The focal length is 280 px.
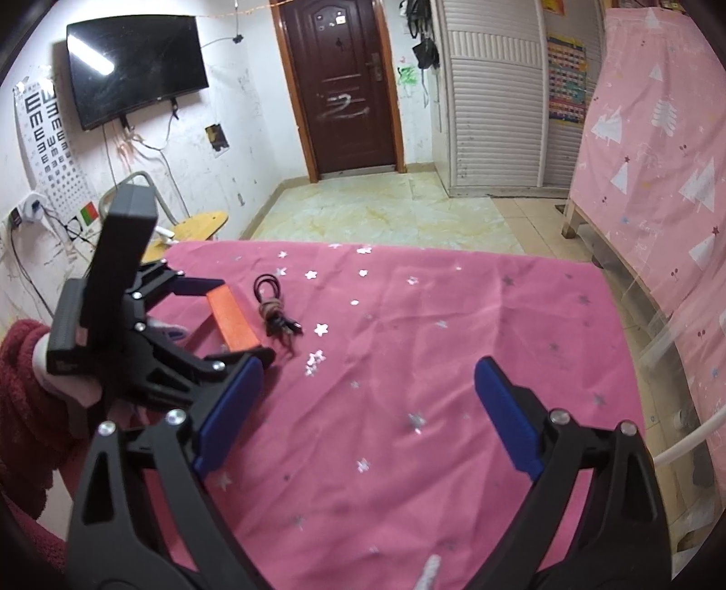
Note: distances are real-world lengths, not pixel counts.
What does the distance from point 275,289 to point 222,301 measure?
5.3 centimetres

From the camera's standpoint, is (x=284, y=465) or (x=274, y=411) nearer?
(x=284, y=465)

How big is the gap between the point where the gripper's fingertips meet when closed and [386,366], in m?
0.063

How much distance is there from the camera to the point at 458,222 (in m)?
1.708

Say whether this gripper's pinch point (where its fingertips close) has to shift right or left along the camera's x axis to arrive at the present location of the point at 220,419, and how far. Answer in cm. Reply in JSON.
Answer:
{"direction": "left", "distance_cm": 4.8}

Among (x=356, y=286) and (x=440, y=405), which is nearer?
(x=440, y=405)

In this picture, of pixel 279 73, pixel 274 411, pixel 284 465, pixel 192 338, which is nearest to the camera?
pixel 284 465

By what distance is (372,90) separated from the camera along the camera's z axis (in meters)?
1.999

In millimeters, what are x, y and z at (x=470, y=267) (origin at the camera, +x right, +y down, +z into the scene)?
(96, -18, 247)

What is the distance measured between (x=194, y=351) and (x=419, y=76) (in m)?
2.482

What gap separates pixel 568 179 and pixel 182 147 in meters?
2.739

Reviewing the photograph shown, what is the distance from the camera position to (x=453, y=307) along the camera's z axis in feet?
0.709

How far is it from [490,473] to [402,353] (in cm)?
10.3

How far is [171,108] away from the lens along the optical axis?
1.000 m

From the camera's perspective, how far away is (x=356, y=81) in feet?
6.378

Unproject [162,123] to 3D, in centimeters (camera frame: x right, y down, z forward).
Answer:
(-105.9, -84.1, 96.2)

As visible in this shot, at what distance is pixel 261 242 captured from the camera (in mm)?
333

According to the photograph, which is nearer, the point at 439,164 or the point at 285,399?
the point at 285,399

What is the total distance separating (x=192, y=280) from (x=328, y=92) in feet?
8.137

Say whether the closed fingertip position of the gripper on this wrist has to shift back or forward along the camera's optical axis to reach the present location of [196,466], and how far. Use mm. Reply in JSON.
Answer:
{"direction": "back", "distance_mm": 76}

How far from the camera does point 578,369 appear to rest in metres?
0.153

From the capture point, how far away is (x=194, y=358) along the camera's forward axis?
0.141 metres

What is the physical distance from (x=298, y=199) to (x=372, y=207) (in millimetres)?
728

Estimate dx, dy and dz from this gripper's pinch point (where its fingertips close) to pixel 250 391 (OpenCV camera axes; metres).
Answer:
(-0.047, 0.005, -0.032)

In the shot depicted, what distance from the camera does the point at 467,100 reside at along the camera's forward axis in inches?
57.17

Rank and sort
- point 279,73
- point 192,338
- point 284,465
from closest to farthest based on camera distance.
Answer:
point 284,465 → point 192,338 → point 279,73

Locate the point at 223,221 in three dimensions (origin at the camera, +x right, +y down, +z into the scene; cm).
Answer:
(-53.6, -24.3, 92.9)
